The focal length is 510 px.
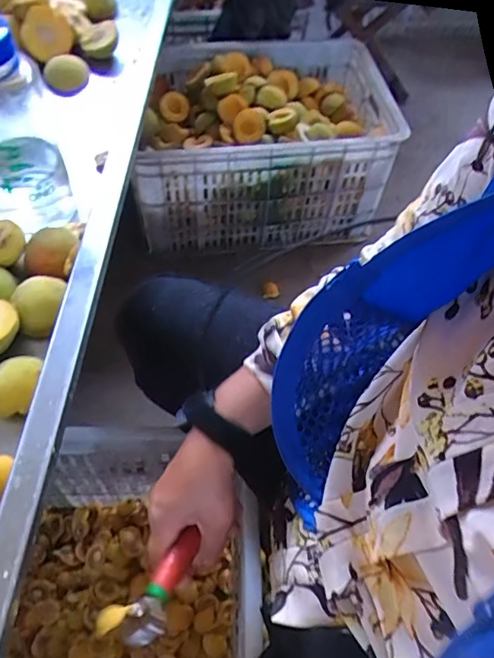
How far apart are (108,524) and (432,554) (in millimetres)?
623

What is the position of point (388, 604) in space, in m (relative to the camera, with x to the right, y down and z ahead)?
(0.081, 0.157, 0.289)

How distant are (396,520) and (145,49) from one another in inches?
28.35

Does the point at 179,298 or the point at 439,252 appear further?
the point at 179,298

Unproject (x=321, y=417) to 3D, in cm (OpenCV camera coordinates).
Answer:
(5.0, 5.9, 33.9)

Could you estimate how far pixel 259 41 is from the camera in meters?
1.084

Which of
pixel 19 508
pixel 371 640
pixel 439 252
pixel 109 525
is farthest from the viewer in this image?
pixel 109 525

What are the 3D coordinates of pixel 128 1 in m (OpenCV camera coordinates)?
(-0.205, -0.568, 0.879)

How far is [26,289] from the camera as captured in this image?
509 millimetres

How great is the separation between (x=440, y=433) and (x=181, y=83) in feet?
3.400

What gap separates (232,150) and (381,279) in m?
0.696

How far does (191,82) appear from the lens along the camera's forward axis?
1.017 metres

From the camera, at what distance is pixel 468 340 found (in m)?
0.263

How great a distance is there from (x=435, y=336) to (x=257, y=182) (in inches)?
29.31

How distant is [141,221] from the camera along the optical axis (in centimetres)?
101.4

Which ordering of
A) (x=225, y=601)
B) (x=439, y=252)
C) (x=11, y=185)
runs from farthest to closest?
(x=225, y=601), (x=11, y=185), (x=439, y=252)

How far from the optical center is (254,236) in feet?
3.633

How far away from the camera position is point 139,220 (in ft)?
3.310

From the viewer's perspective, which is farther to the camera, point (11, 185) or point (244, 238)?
point (244, 238)

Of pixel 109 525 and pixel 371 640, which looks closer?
pixel 371 640

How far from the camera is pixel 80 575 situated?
715 mm

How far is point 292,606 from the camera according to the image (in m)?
0.357

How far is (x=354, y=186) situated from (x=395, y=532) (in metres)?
0.854
